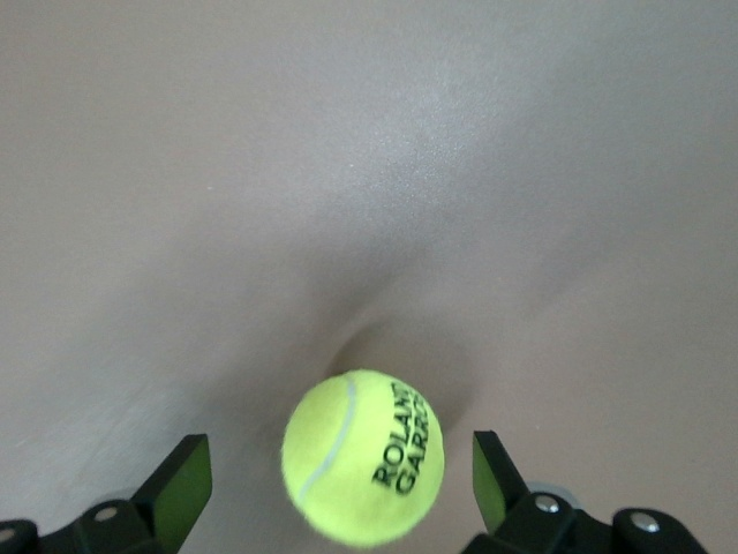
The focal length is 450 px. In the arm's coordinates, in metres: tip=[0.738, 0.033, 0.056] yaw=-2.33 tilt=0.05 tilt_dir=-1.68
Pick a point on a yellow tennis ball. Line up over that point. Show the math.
Yellow tennis ball: pixel (362, 447)
Going straight down, the gripper lands at: (342, 432)
Error right in the image ≈ 0.008 m
Error up in the image ≈ -0.005 m
Image right, in the arm's axes = (cos(yaw), sin(yaw)) = (cos(-2.33), sin(-2.33)) = (-0.688, -0.725)
Image up, in the arm's axes = (-sin(yaw), cos(yaw)) = (0.725, -0.688)
Move = error right × image right + error up × image up = 0.008 × (-0.688, -0.725) + (-0.005) × (0.725, -0.688) = (-0.009, -0.002) m
Goal = tip + move = (0.738, 0.033) + (-0.009, -0.002) = (0.729, 0.031) m
Length of the move = √((-0.009)² + (-0.002)²) = 0.009 m
Lined up before the move (within 0.02 m)? 0.009 < 0.02, so yes
